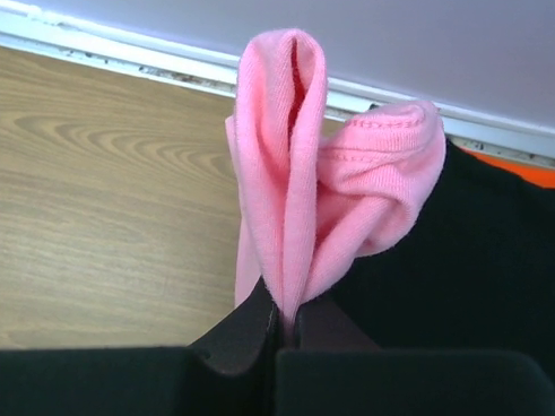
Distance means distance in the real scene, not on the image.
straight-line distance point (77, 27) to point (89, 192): 15.3 cm
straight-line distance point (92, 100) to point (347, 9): 23.3 cm
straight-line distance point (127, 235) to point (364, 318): 20.1 cm
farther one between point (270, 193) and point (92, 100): point (92, 100)
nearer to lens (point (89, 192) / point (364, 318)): point (364, 318)
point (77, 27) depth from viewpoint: 41.0 cm
